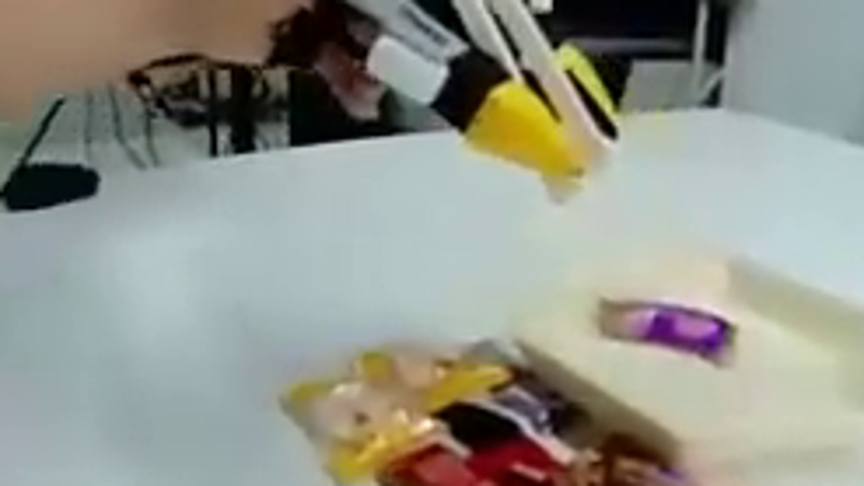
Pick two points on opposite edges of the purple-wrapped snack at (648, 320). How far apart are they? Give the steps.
Physical size ≈ 8.4 cm
Edge pixels: (598, 309), (735, 341)
Apparent size = √((735 - 598)² + (341 - 309)²) = 141 px
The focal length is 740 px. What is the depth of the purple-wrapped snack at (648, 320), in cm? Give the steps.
Depth = focal length × physical size / apparent size = 740 × 8.4 / 141 = 44.1 cm
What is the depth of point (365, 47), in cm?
30.6
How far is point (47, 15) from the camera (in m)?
0.289
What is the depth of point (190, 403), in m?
0.342
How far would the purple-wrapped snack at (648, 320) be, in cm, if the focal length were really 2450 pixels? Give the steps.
Depth = focal length × physical size / apparent size = 2450 × 8.4 / 141 = 146.0 cm
